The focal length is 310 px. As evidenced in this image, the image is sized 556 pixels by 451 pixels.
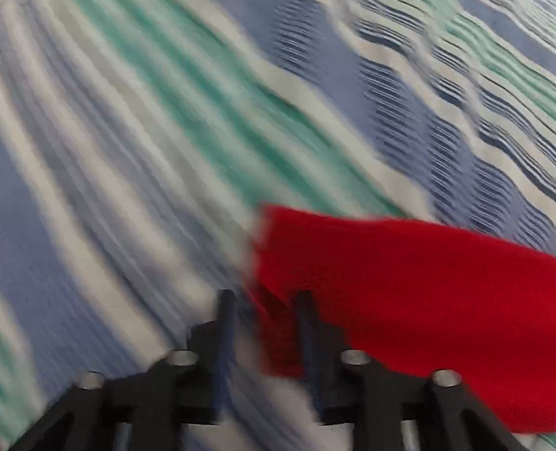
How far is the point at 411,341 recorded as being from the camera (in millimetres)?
100

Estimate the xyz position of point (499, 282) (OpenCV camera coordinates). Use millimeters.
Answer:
(93, 24, 99)

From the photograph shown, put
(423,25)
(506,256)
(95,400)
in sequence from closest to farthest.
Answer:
(95,400), (506,256), (423,25)

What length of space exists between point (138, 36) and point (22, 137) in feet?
0.272

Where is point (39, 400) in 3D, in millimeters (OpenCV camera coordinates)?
(-101, 77, 83)

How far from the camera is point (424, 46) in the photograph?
13.5cm

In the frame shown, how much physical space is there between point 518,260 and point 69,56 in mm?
248

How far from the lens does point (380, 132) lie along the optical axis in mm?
120

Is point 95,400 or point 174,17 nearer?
point 95,400

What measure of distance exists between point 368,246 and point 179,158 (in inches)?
3.13

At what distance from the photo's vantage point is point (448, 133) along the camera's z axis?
12.2cm

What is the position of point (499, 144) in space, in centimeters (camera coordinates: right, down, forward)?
(11.6, -4.1, 12.2)

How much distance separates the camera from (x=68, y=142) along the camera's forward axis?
111 millimetres

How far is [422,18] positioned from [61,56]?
0.219m

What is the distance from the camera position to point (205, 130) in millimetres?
117

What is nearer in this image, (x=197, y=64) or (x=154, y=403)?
(x=154, y=403)

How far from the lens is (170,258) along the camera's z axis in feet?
0.346

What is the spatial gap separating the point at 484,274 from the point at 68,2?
0.284 m

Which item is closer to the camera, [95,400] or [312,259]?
[95,400]

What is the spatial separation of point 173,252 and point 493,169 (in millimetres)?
150

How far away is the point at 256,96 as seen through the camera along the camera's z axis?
0.121 metres

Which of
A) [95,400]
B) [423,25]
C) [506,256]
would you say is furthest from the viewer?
[423,25]

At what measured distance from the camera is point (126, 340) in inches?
3.75
